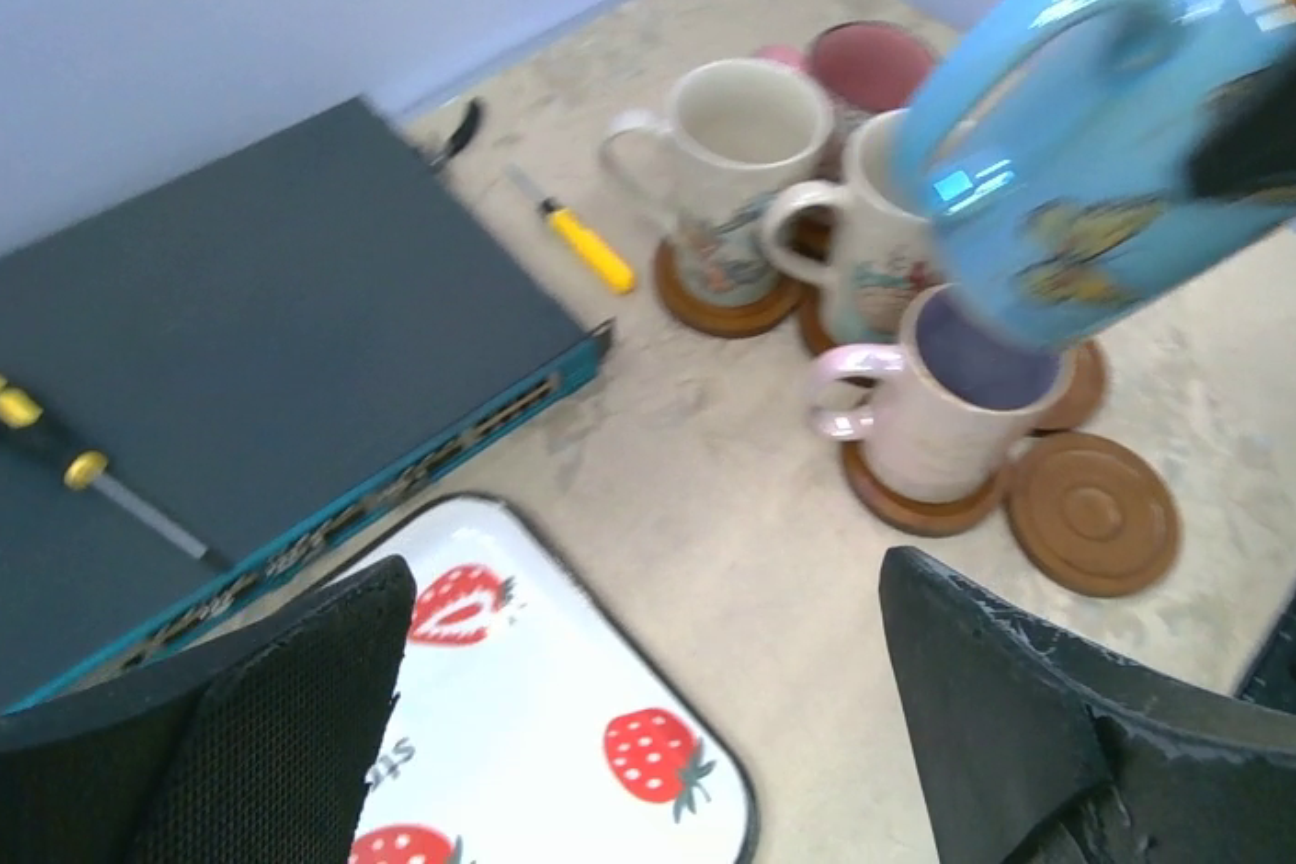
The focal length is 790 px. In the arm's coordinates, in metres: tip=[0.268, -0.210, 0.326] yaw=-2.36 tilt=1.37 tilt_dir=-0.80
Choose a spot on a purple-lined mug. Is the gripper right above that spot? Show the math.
Purple-lined mug: at (927, 460)
Where the gripper would land: (650, 781)
Offset right in the image ≈ 0.152 m
Offset up in the image ≈ 0.160 m
Image right, in the arm's axes = (cos(yaw), sin(yaw)) = (cos(-2.36), sin(-2.36)) = (-0.710, -0.704)
Image up, in the arm's axes = (-sin(yaw), cos(yaw)) = (0.704, -0.710)
Move = offset right × image right + offset up × image up = 0.152 × (-0.710, -0.704) + 0.160 × (0.704, -0.710) = (0.005, -0.221) m
Goal = tip + move = (0.268, -0.210) + (0.005, -0.221) = (0.273, -0.431) m
Distance to move = √(0.005² + (-0.221)²) = 0.221 m
Lined up (within 0.02 m)? 0.221 ≥ 0.02, so no
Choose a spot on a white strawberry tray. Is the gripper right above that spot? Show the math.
White strawberry tray: at (554, 761)
Where the gripper would land: (650, 781)
Offset right in the image ≈ -0.050 m
Offset up in the image ≈ 0.009 m
Image right, in the arm's axes = (cos(yaw), sin(yaw)) = (cos(-2.36), sin(-2.36)) = (-0.710, -0.704)
Image up, in the arm's axes = (-sin(yaw), cos(yaw)) = (0.704, -0.710)
Move = offset right × image right + offset up × image up = -0.050 × (-0.710, -0.704) + 0.009 × (0.704, -0.710) = (0.042, 0.029) m
Goal = tip + move = (0.268, -0.210) + (0.042, 0.029) = (0.310, -0.181) m
Distance to move = √(0.042² + 0.029²) = 0.051 m
Lined up (within 0.02 m)? 0.051 ≥ 0.02, so no
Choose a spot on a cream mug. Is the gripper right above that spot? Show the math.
Cream mug: at (743, 129)
Where the gripper would land: (650, 781)
Offset right in the image ≈ 0.049 m
Offset up in the image ≈ 0.370 m
Image right, in the arm's axes = (cos(yaw), sin(yaw)) = (cos(-2.36), sin(-2.36)) = (-0.710, -0.704)
Image up, in the arm's axes = (-sin(yaw), cos(yaw)) = (0.704, -0.710)
Move = offset right × image right + offset up × image up = 0.049 × (-0.710, -0.704) + 0.370 × (0.704, -0.710) = (0.226, -0.297) m
Goal = tip + move = (0.268, -0.210) + (0.226, -0.297) = (0.494, -0.507) m
Distance to move = √(0.226² + (-0.297)²) = 0.373 m
Lined up (within 0.02 m)? 0.373 ≥ 0.02, so no
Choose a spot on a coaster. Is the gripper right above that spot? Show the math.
Coaster: at (1091, 504)
Where the gripper would land: (650, 781)
Offset right in the image ≈ 0.276 m
Offset up in the image ≈ 0.163 m
Image right, in the arm's axes = (cos(yaw), sin(yaw)) = (cos(-2.36), sin(-2.36)) = (-0.710, -0.704)
Image up, in the arm's axes = (-sin(yaw), cos(yaw)) = (0.704, -0.710)
Move = offset right × image right + offset up × image up = 0.276 × (-0.710, -0.704) + 0.163 × (0.704, -0.710) = (-0.081, -0.310) m
Goal = tip + move = (0.268, -0.210) + (-0.081, -0.310) = (0.187, -0.520) m
Distance to move = √((-0.081)² + (-0.310)²) = 0.320 m
Lined up (within 0.02 m)? 0.320 ≥ 0.02, so no
